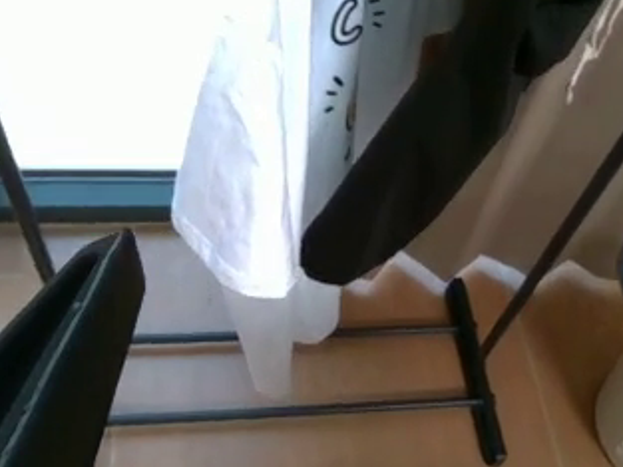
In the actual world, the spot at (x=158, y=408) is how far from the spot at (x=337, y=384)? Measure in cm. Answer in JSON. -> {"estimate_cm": 35.2}
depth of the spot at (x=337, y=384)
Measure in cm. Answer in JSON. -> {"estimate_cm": 129.4}
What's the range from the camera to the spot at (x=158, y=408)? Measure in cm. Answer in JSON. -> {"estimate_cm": 123.9}
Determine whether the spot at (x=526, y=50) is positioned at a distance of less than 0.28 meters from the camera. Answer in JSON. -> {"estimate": false}
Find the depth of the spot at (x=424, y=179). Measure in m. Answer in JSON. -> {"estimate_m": 0.546}
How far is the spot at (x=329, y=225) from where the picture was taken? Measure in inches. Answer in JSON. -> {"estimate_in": 23.8}
